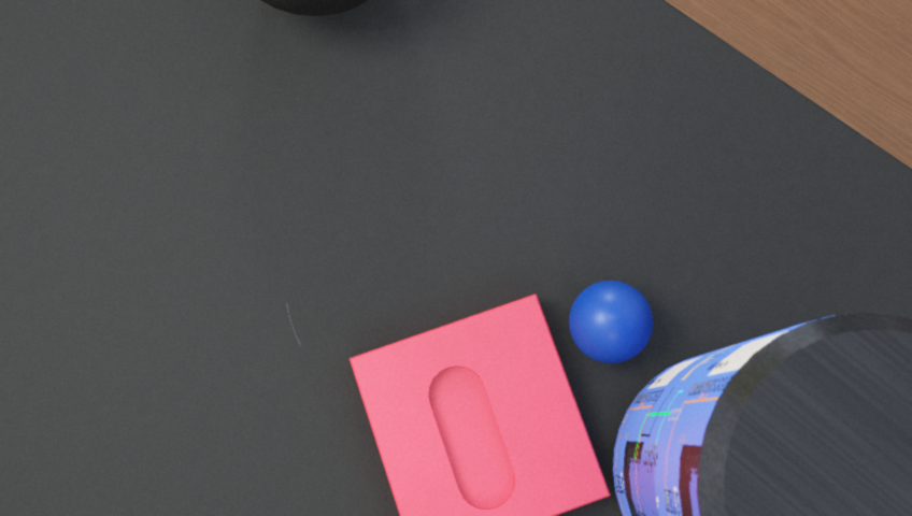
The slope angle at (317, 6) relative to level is 85°.
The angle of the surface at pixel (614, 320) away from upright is 83°.
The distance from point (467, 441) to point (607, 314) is 2 inches.
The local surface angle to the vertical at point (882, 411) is 90°.
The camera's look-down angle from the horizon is 79°.
